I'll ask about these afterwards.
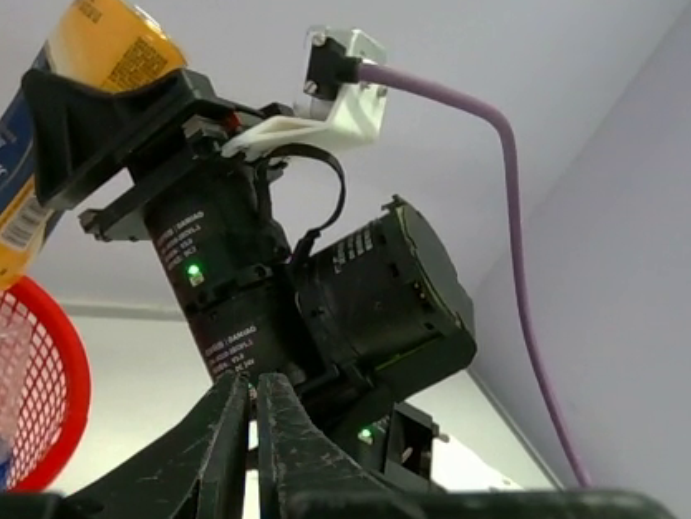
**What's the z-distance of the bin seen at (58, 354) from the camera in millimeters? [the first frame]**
404 millimeters

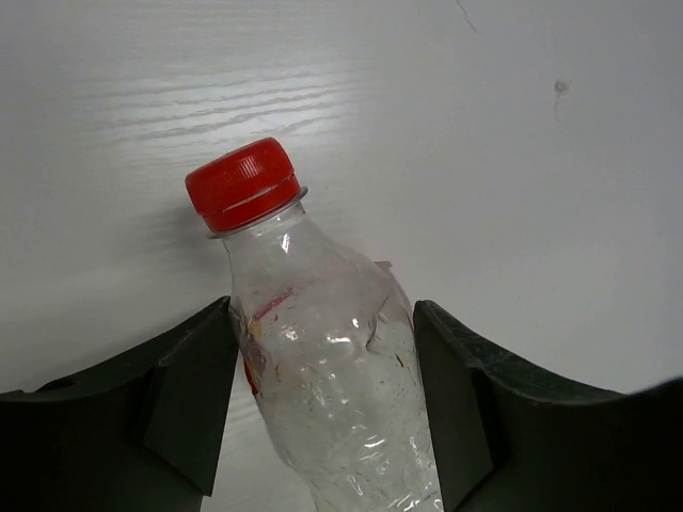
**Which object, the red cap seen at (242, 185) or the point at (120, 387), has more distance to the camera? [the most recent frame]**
the red cap seen at (242, 185)

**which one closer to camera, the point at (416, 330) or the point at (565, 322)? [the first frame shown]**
the point at (416, 330)

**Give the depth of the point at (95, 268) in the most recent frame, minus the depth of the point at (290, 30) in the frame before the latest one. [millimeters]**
-537 millimeters

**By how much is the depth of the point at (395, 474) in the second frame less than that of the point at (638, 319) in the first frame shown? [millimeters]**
765 millimeters

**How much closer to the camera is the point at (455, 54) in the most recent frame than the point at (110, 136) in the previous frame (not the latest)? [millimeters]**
70 millimeters

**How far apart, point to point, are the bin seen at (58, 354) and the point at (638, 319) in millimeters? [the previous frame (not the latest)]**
774 millimeters

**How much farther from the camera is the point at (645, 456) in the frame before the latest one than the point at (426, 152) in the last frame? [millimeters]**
677 millimeters

